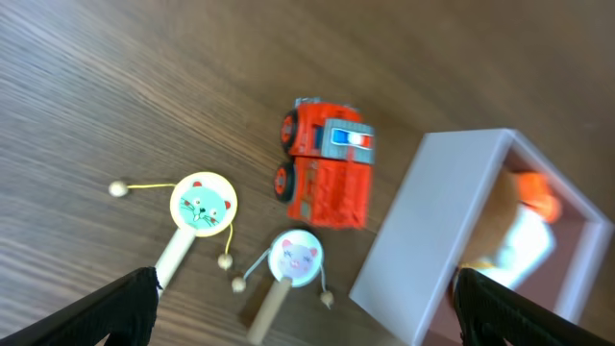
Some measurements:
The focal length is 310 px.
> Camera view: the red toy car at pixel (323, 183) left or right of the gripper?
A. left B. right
B. right
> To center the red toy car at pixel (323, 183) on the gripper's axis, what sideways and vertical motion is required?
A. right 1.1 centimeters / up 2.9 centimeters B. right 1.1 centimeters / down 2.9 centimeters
B. right 1.1 centimeters / down 2.9 centimeters
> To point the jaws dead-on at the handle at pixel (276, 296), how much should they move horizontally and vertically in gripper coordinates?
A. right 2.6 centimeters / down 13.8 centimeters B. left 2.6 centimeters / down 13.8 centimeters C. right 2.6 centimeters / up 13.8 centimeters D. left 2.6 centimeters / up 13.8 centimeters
B. left 2.6 centimeters / down 13.8 centimeters
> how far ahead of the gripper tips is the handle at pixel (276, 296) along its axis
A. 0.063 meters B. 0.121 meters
B. 0.121 meters
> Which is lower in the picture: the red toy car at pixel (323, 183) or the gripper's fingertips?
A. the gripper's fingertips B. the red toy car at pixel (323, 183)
A. the gripper's fingertips
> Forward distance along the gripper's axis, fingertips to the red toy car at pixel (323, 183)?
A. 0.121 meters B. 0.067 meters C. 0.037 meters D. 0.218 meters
A. 0.121 meters
